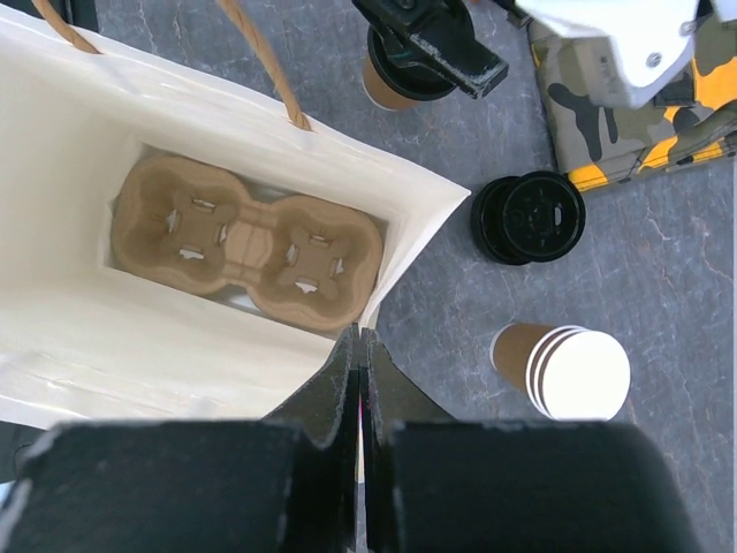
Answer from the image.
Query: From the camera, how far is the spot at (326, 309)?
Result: About 406 millimetres from the camera.
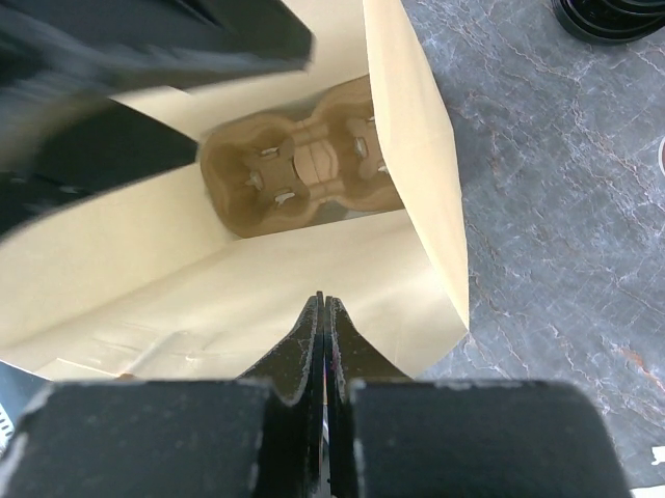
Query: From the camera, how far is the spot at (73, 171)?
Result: About 156 millimetres from the camera.
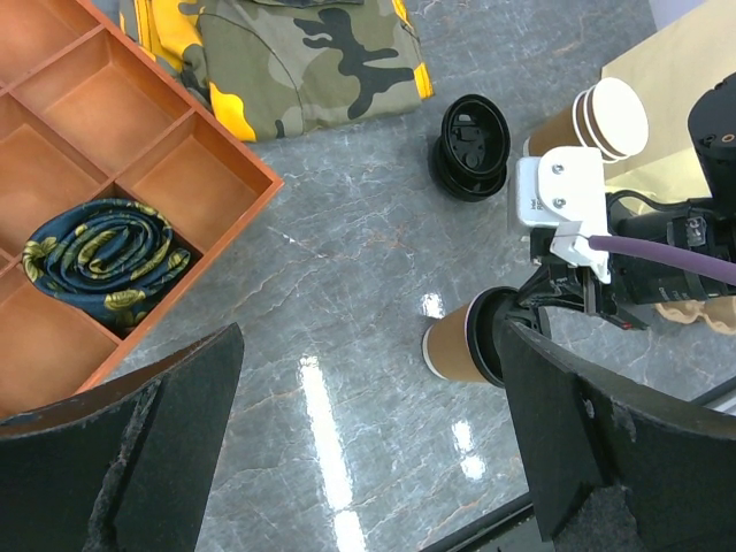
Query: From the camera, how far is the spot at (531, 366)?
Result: About 119 millimetres from the camera.
